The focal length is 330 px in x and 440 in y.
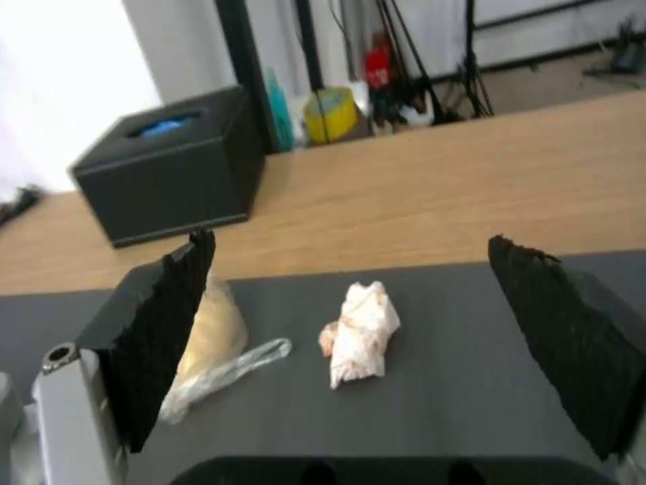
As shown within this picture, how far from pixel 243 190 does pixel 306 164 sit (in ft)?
0.351

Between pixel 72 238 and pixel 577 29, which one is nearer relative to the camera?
pixel 72 238

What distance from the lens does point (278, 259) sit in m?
0.351

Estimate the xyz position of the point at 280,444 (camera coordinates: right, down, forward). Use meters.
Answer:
(-0.030, 0.104, 0.225)

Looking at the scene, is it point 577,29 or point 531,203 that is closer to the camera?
point 531,203

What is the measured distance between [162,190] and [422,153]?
32.6 centimetres

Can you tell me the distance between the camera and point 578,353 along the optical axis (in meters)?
0.081

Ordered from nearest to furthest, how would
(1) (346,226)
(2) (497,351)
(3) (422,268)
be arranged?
(2) (497,351)
(3) (422,268)
(1) (346,226)

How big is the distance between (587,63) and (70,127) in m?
2.989

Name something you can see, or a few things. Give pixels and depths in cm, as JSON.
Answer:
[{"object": "crumpled white tissue", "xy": [360, 333], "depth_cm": 23.3}]

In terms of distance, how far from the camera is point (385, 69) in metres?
2.303

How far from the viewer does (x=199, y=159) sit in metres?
0.372

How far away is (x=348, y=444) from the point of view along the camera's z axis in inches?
8.48

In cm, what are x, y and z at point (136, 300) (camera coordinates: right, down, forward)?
(-4.6, 1.1, 8.0)

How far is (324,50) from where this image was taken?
1417mm

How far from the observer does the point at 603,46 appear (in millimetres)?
2359

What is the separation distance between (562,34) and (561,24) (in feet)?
0.191

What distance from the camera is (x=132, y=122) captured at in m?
0.453
